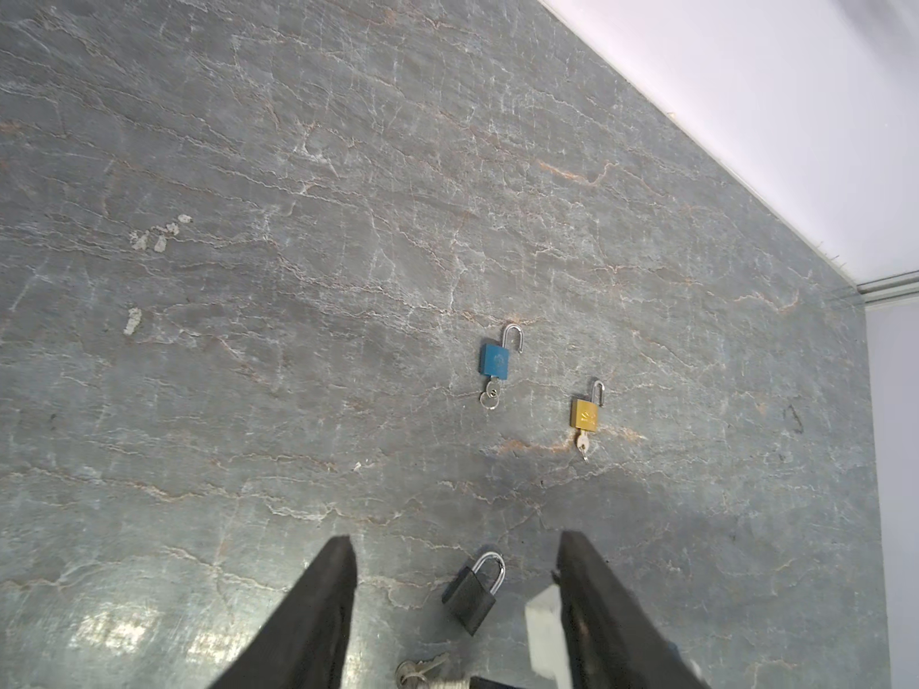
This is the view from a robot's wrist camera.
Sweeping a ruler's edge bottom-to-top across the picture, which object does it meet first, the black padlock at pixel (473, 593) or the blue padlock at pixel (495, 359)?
The black padlock.

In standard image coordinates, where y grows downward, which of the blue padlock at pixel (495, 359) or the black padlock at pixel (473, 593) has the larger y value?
The black padlock.

